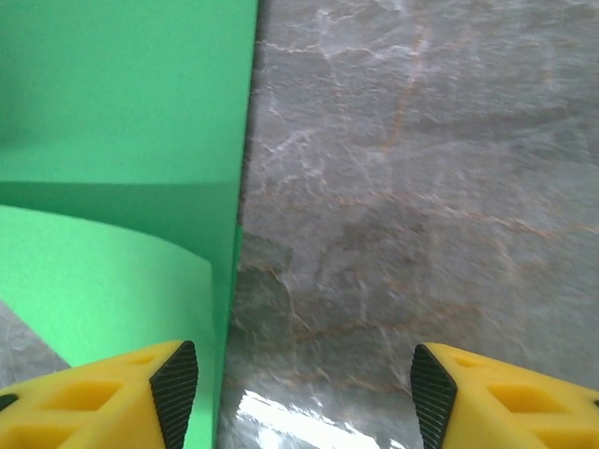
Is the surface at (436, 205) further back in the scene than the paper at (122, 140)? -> No
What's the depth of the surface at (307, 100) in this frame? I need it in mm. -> Somewhere near 124 millimetres.
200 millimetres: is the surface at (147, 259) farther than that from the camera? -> No
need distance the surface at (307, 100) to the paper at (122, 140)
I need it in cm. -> Estimated: 7.1 centimetres.
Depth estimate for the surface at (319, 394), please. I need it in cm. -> The depth is 11.9 centimetres.
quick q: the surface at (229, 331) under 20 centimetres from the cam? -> Yes
